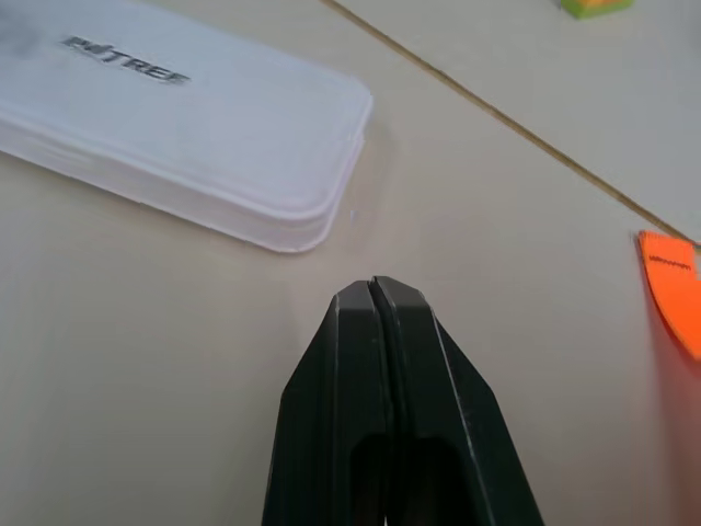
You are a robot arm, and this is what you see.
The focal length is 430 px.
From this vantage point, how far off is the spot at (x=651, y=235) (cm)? Around 17 cm
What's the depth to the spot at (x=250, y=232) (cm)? Around 13 cm
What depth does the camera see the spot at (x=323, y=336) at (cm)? Around 7 cm
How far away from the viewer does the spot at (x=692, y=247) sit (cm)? Around 18 cm
